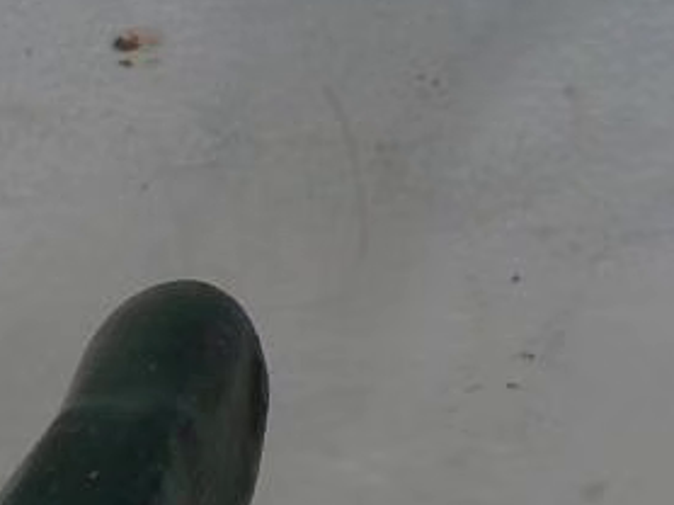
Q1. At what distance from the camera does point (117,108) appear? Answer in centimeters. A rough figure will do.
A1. 36 centimeters.

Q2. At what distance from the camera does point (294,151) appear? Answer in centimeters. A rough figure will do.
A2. 36 centimeters.

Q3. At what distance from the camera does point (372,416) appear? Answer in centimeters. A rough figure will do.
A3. 44 centimeters.

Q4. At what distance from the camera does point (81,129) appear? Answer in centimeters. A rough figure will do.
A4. 37 centimeters.

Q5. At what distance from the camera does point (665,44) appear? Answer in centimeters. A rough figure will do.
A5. 31 centimeters.

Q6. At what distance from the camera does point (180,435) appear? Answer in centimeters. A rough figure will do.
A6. 8 centimeters.

